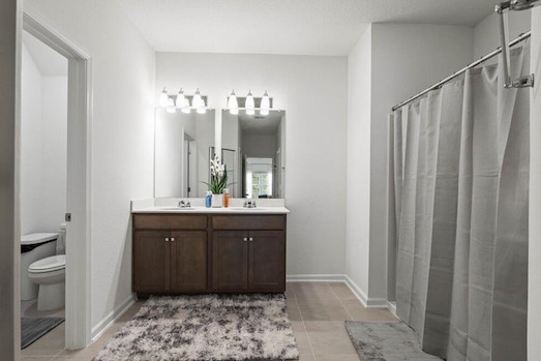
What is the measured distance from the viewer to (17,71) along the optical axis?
1.69 feet

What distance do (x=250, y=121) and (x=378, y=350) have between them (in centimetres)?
251

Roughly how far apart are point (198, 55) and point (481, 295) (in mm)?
3321

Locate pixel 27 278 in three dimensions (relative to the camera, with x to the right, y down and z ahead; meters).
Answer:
(-2.25, 0.91, 2.86)

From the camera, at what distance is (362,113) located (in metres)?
3.08

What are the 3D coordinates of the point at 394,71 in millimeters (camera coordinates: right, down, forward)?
(1120, -981, 2873)

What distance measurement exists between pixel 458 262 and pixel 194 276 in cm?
213

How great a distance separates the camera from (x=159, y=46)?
3.32 m

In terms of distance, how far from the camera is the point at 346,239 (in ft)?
11.6

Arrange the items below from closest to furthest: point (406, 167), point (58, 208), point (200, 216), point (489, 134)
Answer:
point (489, 134)
point (406, 167)
point (200, 216)
point (58, 208)

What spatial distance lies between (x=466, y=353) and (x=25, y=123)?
429 cm

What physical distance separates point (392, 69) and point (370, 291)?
2012 mm

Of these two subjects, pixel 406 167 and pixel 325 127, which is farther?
pixel 325 127

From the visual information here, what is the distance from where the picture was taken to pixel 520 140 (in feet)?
4.63

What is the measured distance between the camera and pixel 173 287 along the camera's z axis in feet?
9.44

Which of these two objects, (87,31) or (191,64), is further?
(191,64)

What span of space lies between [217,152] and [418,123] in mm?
2086

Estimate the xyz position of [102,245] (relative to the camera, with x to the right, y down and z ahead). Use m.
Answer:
(-1.24, 0.48, 2.30)

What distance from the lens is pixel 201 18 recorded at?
2.76m

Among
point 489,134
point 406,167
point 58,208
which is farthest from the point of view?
point 58,208

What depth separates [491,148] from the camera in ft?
5.26

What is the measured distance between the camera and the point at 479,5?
2.61m
